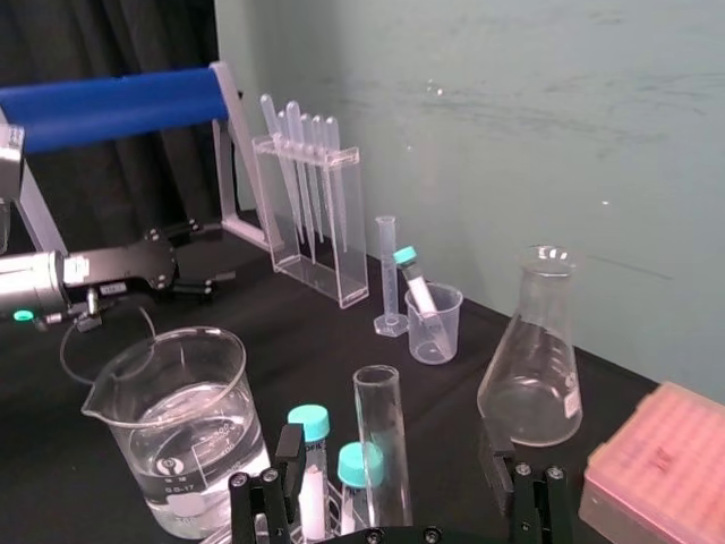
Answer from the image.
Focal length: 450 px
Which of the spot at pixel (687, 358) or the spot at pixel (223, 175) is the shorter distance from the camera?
spot at pixel (687, 358)

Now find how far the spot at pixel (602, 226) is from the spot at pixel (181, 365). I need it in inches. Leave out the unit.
23.9

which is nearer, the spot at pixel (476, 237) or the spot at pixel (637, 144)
spot at pixel (637, 144)

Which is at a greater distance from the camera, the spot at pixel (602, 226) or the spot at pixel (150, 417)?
spot at pixel (602, 226)

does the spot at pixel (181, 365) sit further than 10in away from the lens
yes

